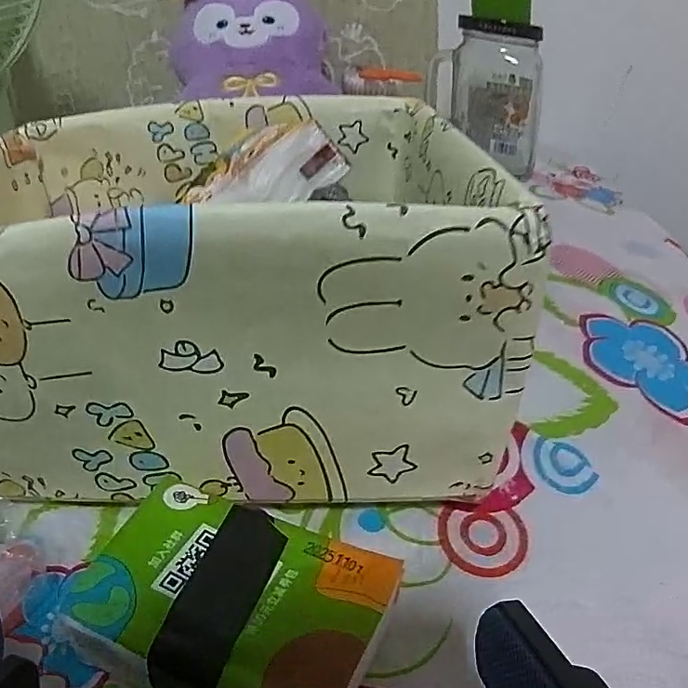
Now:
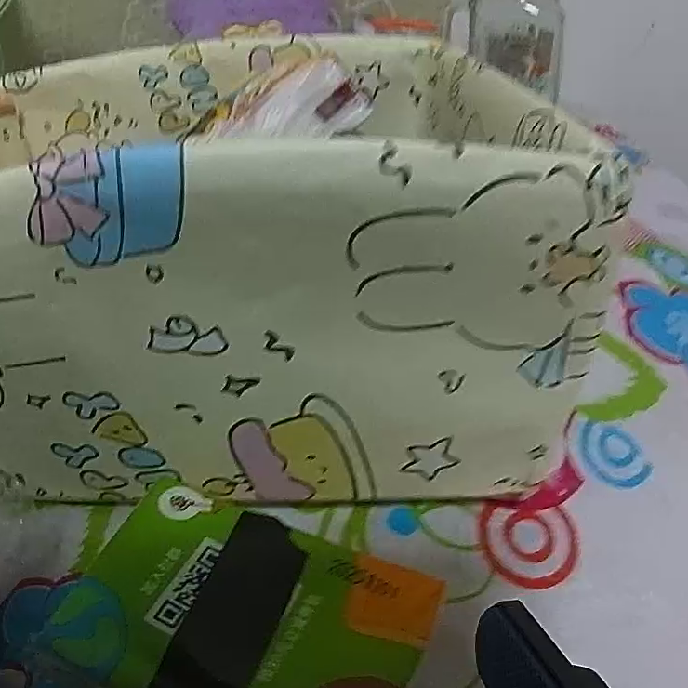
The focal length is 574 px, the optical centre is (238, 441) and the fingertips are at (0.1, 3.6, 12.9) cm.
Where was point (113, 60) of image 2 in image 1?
[125, 114]
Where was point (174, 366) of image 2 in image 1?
[179, 382]
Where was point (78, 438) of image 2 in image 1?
[96, 444]
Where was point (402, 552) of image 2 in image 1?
[369, 543]
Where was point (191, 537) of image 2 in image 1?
[191, 523]
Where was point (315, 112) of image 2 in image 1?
[299, 171]
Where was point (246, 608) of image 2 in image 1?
[236, 579]
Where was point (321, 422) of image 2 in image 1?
[299, 431]
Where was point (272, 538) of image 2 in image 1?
[258, 525]
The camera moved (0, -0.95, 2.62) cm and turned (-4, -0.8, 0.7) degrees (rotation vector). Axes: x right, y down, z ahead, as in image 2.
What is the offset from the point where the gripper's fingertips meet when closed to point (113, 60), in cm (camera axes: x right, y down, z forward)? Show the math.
Match in image 1: (125, 114)
Lens distortion: too large to triangulate
Depth by eye ~ 18.9 cm
Right of the camera ~ -5.0 cm
Down from the camera ~ -15.2 cm
Offset = (right, down, depth) - fingertips = (-5.0, -15.2, 18.9) - (0.1, 3.6, 12.9) = (-5.1, -18.8, 6.0) cm
Would closing now pinch that exact spot? no
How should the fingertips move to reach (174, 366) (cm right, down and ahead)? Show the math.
Match in image 1: (179, 382)
Lens distortion: small
Corrected for the turn = (179, 382) rotated by (4, 0.8, -0.7) degrees = (186, 342)
Disparity in y = 342 - 366 = -24 px
Pixels from centre = 342 - 441 = -99 px
Depth = (focal length * move down - pixels from centre * move ahead) / disparity = (574 * (-0.95) - (-99) * 2.62) / (-24) = (-545.3 - (-259.38)) / (-24) = -285.92 / (-24) = 11.9 cm
Right of the camera = (x - centre x) * depth / focal length = (174 - 238) * 11.9 / 574 = -1.3 cm
Down from the camera = (y - centre y) * depth / focal length = (366 - 441) * 11.9 / 574 = -1.6 cm
Offset = (right, down, depth) - fingertips = (-1.3, -1.6, 11.9) - (0.1, 3.6, 12.9) = (-1.4, -5.2, -1.0) cm
Would closing now pinch that exact spot? no
